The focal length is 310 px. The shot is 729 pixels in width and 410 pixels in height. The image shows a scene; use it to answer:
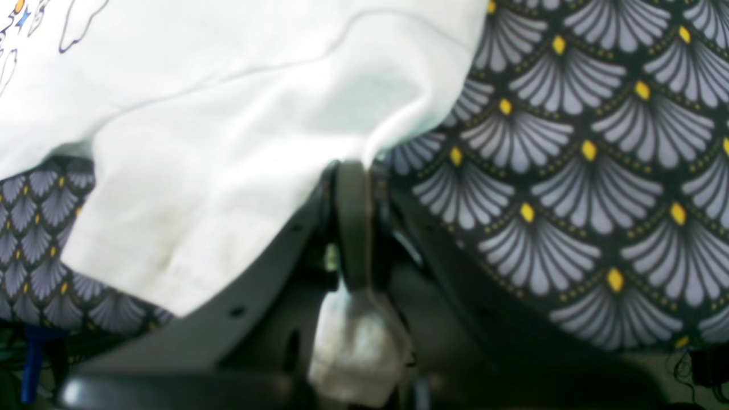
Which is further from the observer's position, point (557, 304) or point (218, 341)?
point (557, 304)

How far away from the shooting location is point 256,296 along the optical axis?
6.2 cm

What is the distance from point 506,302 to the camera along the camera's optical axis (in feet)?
0.20

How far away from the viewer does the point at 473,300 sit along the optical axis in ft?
0.20

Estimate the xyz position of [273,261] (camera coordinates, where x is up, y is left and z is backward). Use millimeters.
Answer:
(-13, 21, -73)

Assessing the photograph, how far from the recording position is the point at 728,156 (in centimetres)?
11.5

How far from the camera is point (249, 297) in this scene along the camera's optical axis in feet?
0.20

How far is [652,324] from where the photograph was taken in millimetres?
112

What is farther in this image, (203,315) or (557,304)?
(557,304)

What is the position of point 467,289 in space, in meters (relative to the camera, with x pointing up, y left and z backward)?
(-0.017, -0.021, -0.064)

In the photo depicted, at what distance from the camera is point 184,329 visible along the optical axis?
5.4 centimetres

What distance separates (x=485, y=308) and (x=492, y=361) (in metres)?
0.01

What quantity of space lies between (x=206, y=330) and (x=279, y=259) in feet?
0.07

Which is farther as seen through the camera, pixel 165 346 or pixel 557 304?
pixel 557 304

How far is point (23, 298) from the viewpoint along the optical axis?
0.675 ft
